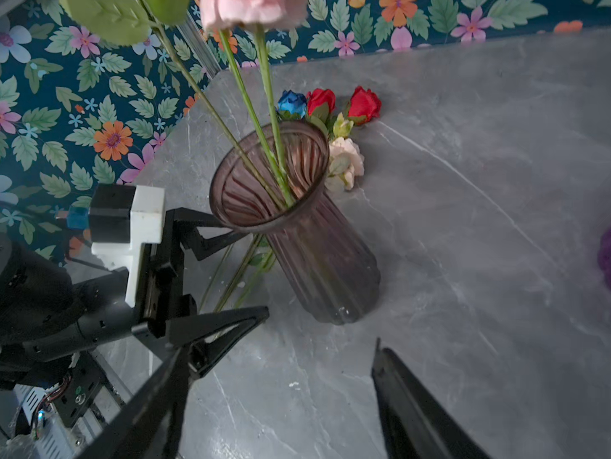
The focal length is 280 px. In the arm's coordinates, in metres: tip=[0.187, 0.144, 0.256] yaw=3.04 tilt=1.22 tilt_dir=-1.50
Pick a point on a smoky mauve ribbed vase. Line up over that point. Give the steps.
Smoky mauve ribbed vase: at (315, 241)
Going straight down, the gripper lands at: (388, 427)
Error right in the image ≈ -0.010 m
Error up in the image ≈ 0.108 m
Image right, in the arm's axes = (cos(yaw), sin(yaw)) = (cos(3.04), sin(3.04)) = (-0.995, 0.101)
Image up, in the arm's axes = (-sin(yaw), cos(yaw)) = (-0.101, -0.995)
Move = error right × image right + error up × image up = -0.010 × (-0.995, 0.101) + 0.108 × (-0.101, -0.995) = (-0.001, -0.108) m
New position = tip + move = (0.187, 0.144) + (-0.001, -0.108) = (0.186, 0.036) m
Distance to move = √((-0.001)² + (-0.108)²) = 0.108 m
Lined up to begin with (within 0.02 m)? 0.108 ≥ 0.02, so no
